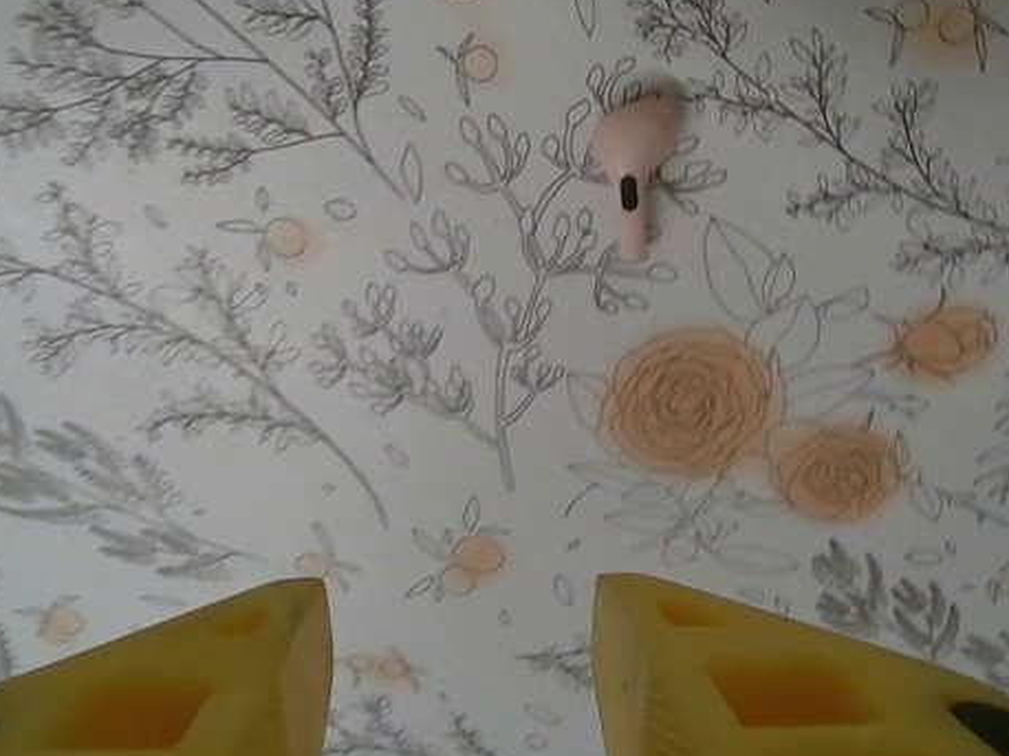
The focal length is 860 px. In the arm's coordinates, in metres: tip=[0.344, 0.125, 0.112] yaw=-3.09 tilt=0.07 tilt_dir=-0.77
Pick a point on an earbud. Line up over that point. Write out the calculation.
Earbud: pixel (633, 139)
Where the gripper would land: (474, 278)
Offset right in the picture ≈ 0.031 m
Offset up in the picture ≈ 0.031 m
Picture right, in the arm's axes = (cos(yaw), sin(yaw)) = (cos(-3.09), sin(-3.09)) = (-0.999, -0.052)
Picture up, in the arm's axes = (-sin(yaw), cos(yaw)) = (0.052, -0.999)
Move = offset right * picture right + offset up * picture up = 0.031 * (-0.999, -0.052) + 0.031 * (0.052, -0.999) = (-0.029, -0.033) m
New position = tip + move = (0.344, 0.125) + (-0.029, -0.033) = (0.315, 0.092) m
Distance to move = sqrt((-0.029)^2 + (-0.033)^2) = 0.044 m
Lined up before the move (within 0.02 m)? 0.044 >= 0.02, so no
